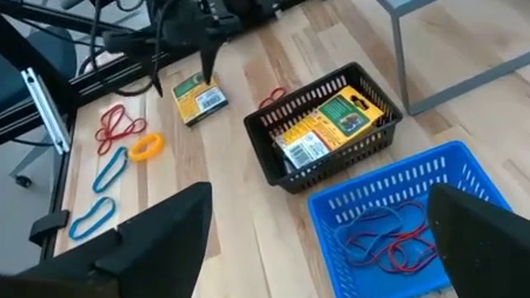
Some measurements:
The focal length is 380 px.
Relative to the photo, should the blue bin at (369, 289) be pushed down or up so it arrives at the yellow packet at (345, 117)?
up
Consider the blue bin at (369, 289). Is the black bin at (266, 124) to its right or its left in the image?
left
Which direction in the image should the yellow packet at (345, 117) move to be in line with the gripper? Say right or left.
left
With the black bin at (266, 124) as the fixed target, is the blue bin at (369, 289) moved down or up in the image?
up
